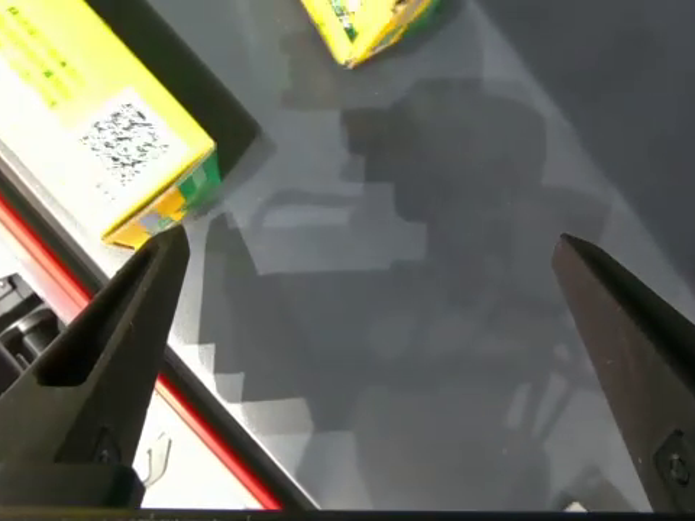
1. Report the depth value at the spot at pixel [556, 38].
17.2 centimeters
2. Looking at this photo, what's the depth of the spot at pixel [25, 243]?
14.4 centimeters
3. Which has the lower depth value, the spot at pixel [80, 151] or the spot at pixel [356, 319]?
the spot at pixel [80, 151]
